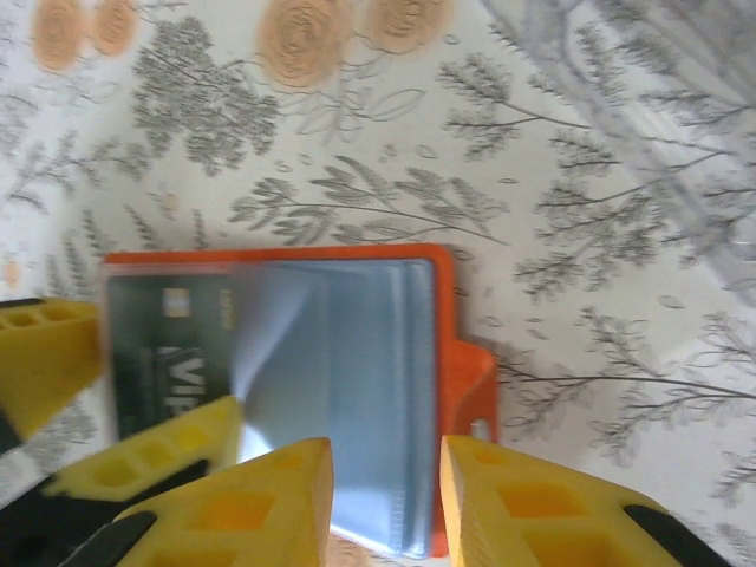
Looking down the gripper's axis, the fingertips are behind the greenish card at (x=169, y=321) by 8.4 centimeters.
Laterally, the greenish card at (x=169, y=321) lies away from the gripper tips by 8.2 centimeters left.
